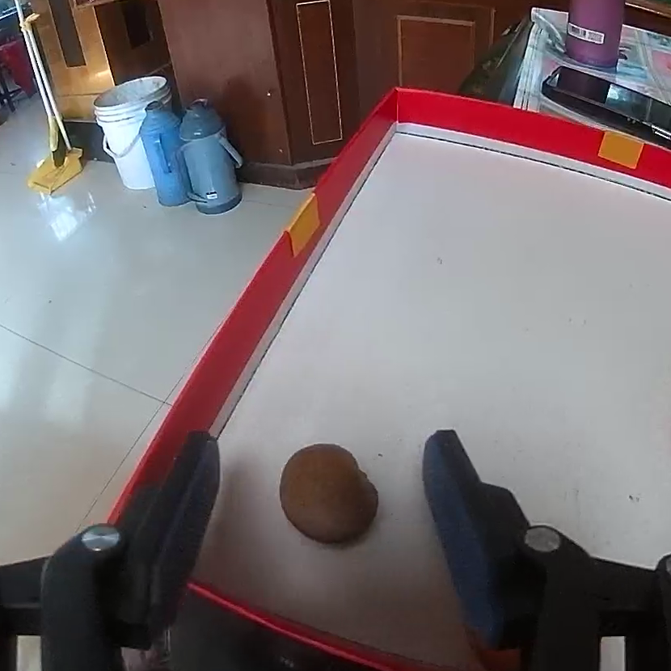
Operator: Give me the width of the rough brown fruit, please. I need it in inches. A rough figure will do. Spell it out.
Robot: One inch.
Operator: How far from the camera would you say the rough brown fruit is (inches)? A rough figure will do. Spell it out.
Robot: Five inches.
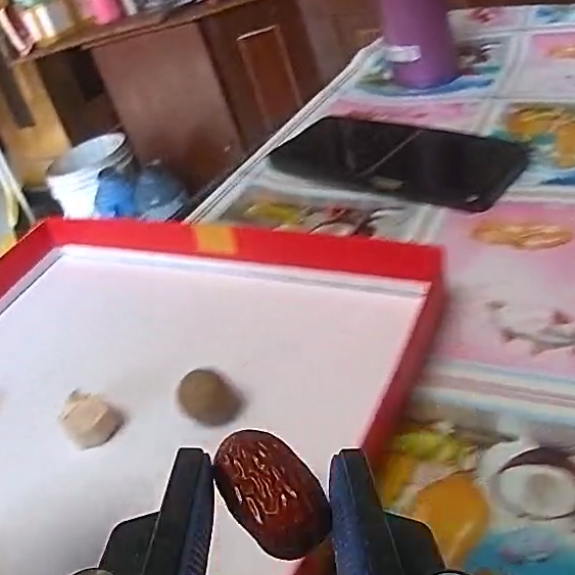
Operator: How far from the camera would you say the brown ball is (inches)? A rough figure will do. Spell it out.
Robot: Ten inches.
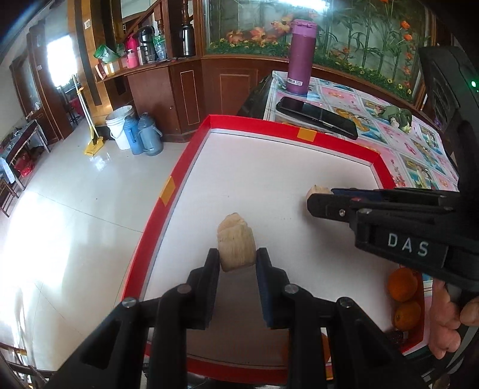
Operator: How far from the camera would you say the beige chunk is (inches)? A rough figure will do. Spell it out.
Robot: Four inches.
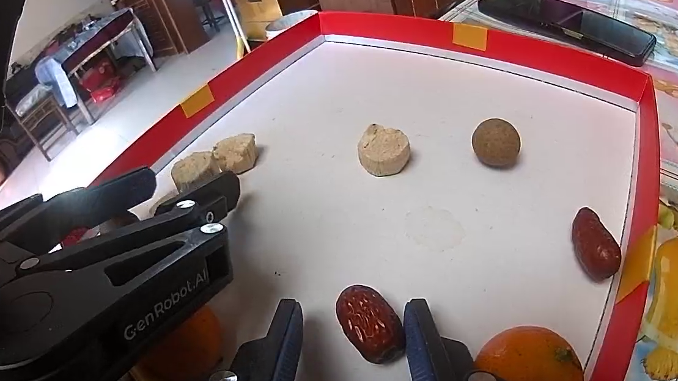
Operator: How far from the camera would you say the orange is (inches)? A rough figure will do. Spell it out.
Robot: Three inches.
